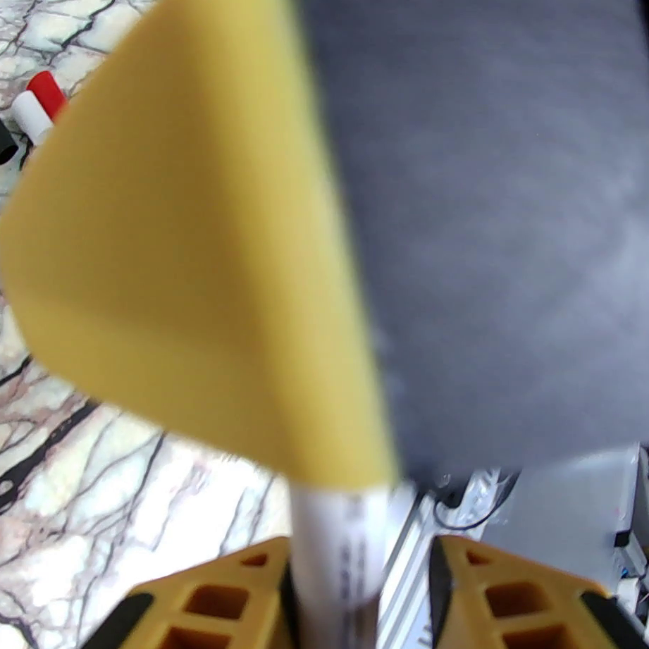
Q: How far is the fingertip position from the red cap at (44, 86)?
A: approx. 10.4 in
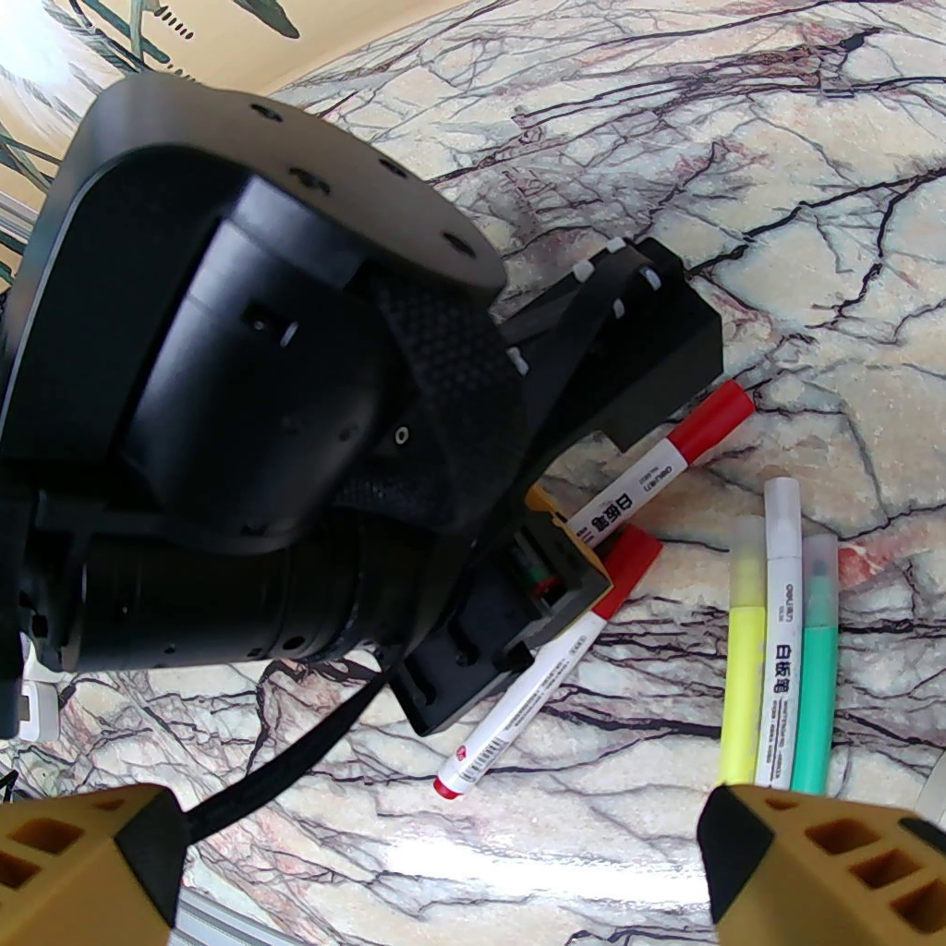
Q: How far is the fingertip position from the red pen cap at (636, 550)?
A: approx. 6.7 in
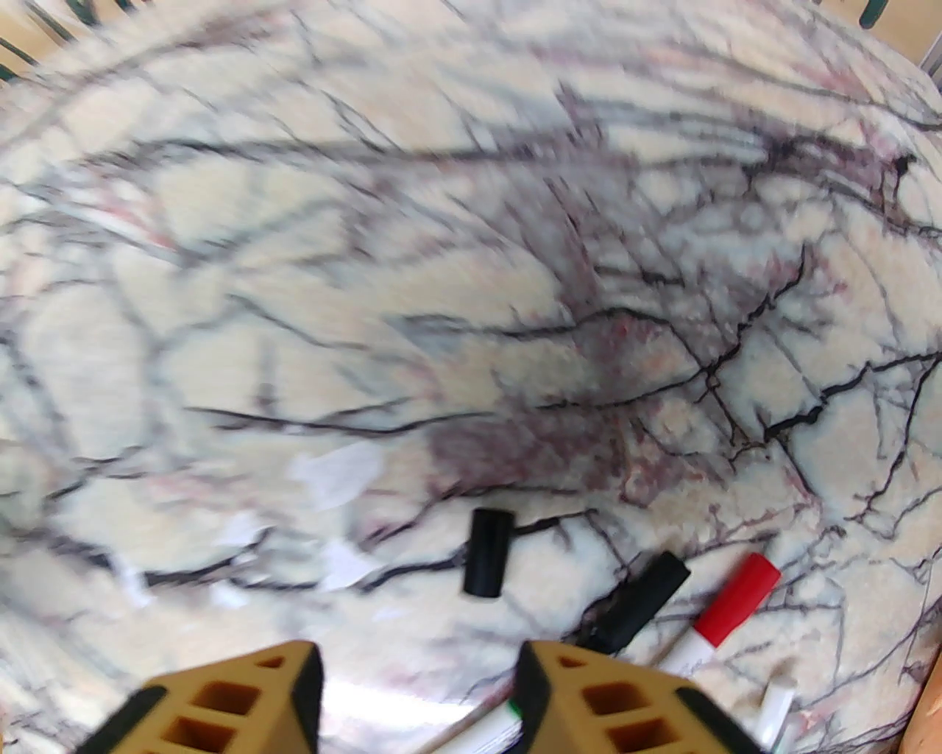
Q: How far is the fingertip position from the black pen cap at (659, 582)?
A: approx. 4.0 in
